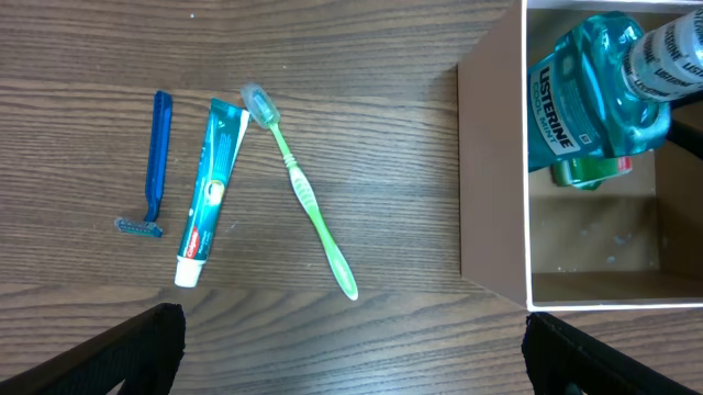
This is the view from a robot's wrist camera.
The left/right displacement of the bottle at (x=616, y=70) relative to the tool tip is 130 mm right.
For alignment with the green toothbrush at (x=257, y=100), the direction of travel is left.
To face the tube at (x=227, y=120) head-on, the hand should translate 96 mm left and 6 mm up.
To be aimed dead at the bottle at (x=616, y=70), I should move in my camera view up.
